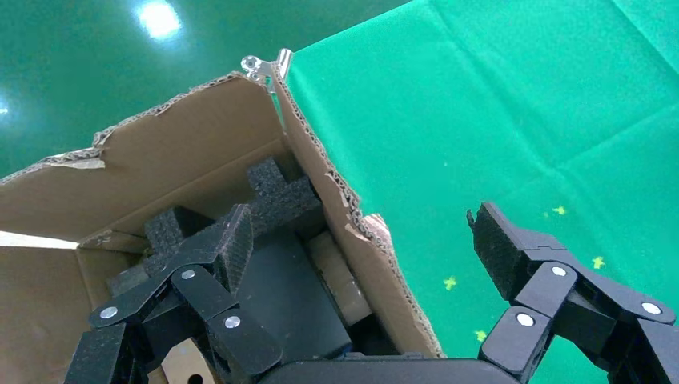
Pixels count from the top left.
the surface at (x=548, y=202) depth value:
0.489 m
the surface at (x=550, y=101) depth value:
0.520 m
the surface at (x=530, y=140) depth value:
0.506 m
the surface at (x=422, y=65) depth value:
0.524 m
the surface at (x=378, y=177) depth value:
0.485 m
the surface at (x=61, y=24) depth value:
0.553 m
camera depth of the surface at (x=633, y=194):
0.494 m
